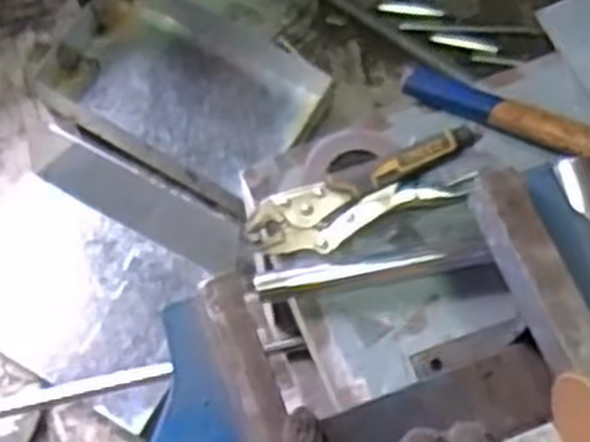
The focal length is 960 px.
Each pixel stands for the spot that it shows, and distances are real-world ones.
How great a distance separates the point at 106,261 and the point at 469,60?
0.632 metres

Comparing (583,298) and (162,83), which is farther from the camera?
(162,83)

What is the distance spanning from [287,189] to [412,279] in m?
0.137

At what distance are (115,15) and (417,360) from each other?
80.9cm

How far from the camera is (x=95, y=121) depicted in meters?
1.335

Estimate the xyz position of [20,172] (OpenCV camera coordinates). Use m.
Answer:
(-0.413, -0.074, 1.417)

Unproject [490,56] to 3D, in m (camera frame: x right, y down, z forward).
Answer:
(0.298, -0.252, 1.482)

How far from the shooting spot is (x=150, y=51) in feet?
4.519

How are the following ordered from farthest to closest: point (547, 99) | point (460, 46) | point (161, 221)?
point (460, 46) → point (161, 221) → point (547, 99)

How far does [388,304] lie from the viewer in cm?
80.0

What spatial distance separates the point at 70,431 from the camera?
4.239 feet

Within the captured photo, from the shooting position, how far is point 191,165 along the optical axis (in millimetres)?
1317

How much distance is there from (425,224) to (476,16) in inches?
30.38

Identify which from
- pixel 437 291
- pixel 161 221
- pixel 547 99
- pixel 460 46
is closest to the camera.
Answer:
pixel 437 291

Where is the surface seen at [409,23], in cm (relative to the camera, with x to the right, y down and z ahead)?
(17.9, -31.0, 150.7)

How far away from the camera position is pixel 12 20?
1.498 meters

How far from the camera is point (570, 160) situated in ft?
2.648

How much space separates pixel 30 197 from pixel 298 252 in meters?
0.697

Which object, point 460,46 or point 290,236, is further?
point 460,46

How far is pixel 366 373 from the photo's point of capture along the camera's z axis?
0.787 metres

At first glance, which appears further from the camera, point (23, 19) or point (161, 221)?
point (23, 19)

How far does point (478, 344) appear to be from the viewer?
0.793 m

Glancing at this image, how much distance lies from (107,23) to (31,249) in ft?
1.147
